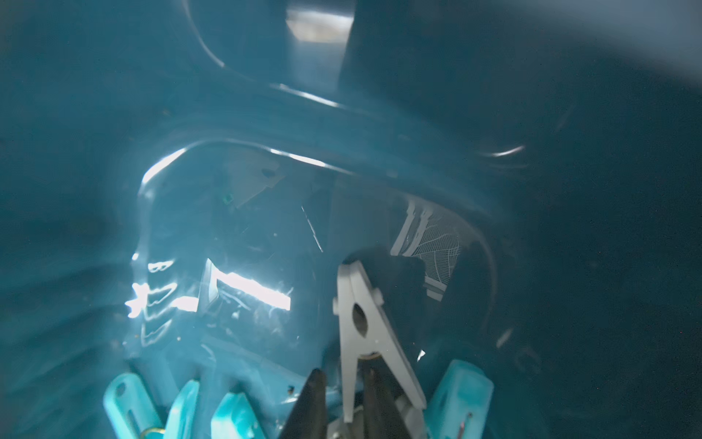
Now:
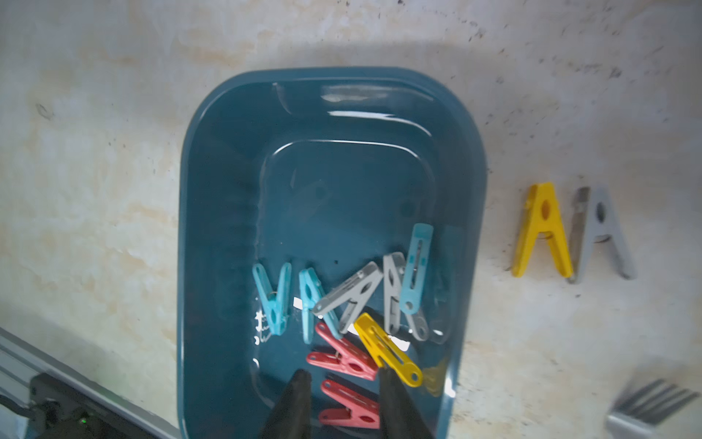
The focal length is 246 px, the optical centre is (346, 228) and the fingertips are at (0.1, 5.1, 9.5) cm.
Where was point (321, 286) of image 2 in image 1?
[258, 434]
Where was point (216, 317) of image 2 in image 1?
out of view
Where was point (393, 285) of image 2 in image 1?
out of view
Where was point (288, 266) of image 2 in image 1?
[191, 388]
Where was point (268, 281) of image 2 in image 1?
[149, 404]
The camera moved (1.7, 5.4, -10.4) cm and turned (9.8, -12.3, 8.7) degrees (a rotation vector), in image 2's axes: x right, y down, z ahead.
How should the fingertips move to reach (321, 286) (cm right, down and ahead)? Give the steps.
Match in image 1: (258, 434)
Lens distortion: small
Without the rotation = (258, 434) rotated by (-9.8, 12.3, -8.7) degrees = (343, 516)
Shift in y = 516 − 286 = 230 px
Pixels from centre = 516 − 228 = 288 px
Depth = (focal length × move down − pixels from centre × move ahead) / shift = (246 × 5.4 − 288 × (-10.4)) / 230 = (1328.4 − (-2995.2)) / 230 = 4323.6 / 230 = 18.8 cm
Right of the camera ≈ -1.9 cm
Down from the camera ≈ 4.1 cm
Offset = (right, down, depth) − fingertips = (-1.9, 4.1, 18.8) − (0.1, 5.1, 9.5) = (-2.0, -1.0, 9.3) cm
Between the fingers? no
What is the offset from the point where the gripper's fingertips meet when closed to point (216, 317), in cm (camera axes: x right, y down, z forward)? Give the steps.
Match in image 1: out of view, so can't triangulate
Depth ≈ 17.7 cm
Right of the camera ≈ -9.3 cm
Down from the camera ≈ 6.0 cm
Offset = (right, down, depth) − fingertips = (-9.3, 6.0, 17.7) − (0.1, 5.1, 9.5) = (-9.4, 0.9, 8.2) cm
Between the fingers? no
